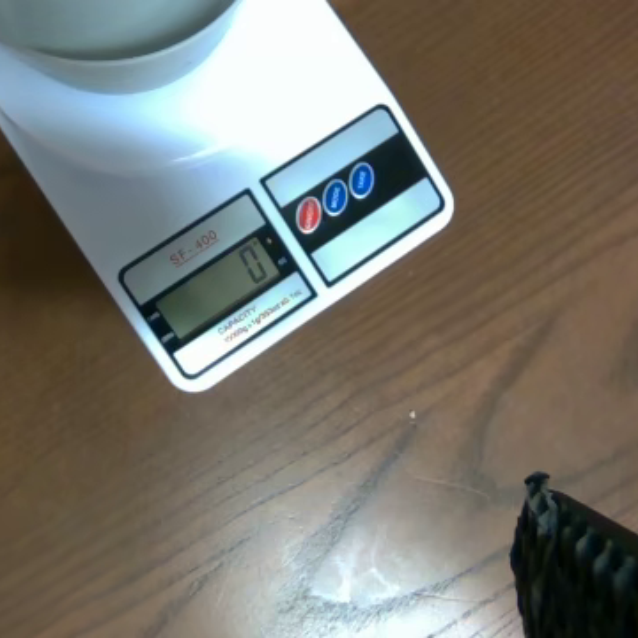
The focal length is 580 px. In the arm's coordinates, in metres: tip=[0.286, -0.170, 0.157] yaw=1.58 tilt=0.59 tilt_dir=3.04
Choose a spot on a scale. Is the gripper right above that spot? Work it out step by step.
Scale: at (243, 186)
Where the gripper would land: (219, 442)
Offset right in the picture ≈ 0.008 m
Offset up in the picture ≈ 0.110 m
Picture right, in the arm's axes = (cos(yaw), sin(yaw)) = (cos(1.58), sin(1.58)) = (-0.009, 1.000)
Picture up, in the arm's axes = (-sin(yaw), cos(yaw)) = (-1.000, -0.009)
Move = offset right * picture right + offset up * picture up = 0.008 * (-0.009, 1.000) + 0.110 * (-1.000, -0.009) = (-0.110, 0.007) m
New position = tip + move = (0.286, -0.170) + (-0.110, 0.007) = (0.176, -0.163) m
Length of the move = sqrt((-0.110)^2 + 0.007^2) = 0.110 m
Lined up (within 0.02 m)? 0.110 >= 0.02, so no
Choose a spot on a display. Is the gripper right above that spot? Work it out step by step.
Display: at (243, 268)
Where the gripper would land: (219, 442)
Offset right in the picture ≈ 0.009 m
Offset up in the picture ≈ 0.075 m
Picture right, in the arm's axes = (cos(yaw), sin(yaw)) = (cos(1.58), sin(1.58)) = (-0.009, 1.000)
Picture up, in the arm's axes = (-sin(yaw), cos(yaw)) = (-1.000, -0.009)
Move = offset right * picture right + offset up * picture up = 0.009 * (-0.009, 1.000) + 0.075 * (-1.000, -0.009) = (-0.075, 0.008) m
New position = tip + move = (0.286, -0.170) + (-0.075, 0.008) = (0.211, -0.162) m
Length of the move = sqrt((-0.075)^2 + 0.008^2) = 0.075 m
Lined up (within 0.02 m)? 0.075 >= 0.02, so no
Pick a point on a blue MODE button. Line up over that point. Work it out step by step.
Blue MODE button: at (362, 178)
Where the gripper would land: (219, 442)
Offset right in the picture ≈ 0.060 m
Offset up in the picture ≈ 0.117 m
Picture right, in the arm's axes = (cos(yaw), sin(yaw)) = (cos(1.58), sin(1.58)) = (-0.009, 1.000)
Picture up, in the arm's axes = (-sin(yaw), cos(yaw)) = (-1.000, -0.009)
Move = offset right * picture right + offset up * picture up = 0.060 * (-0.009, 1.000) + 0.117 * (-1.000, -0.009) = (-0.118, 0.059) m
New position = tip + move = (0.286, -0.170) + (-0.118, 0.059) = (0.168, -0.111) m
Length of the move = sqrt((-0.118)^2 + 0.059^2) = 0.132 m
Lined up before moving (within 0.02 m)? 0.132 >= 0.02, so no
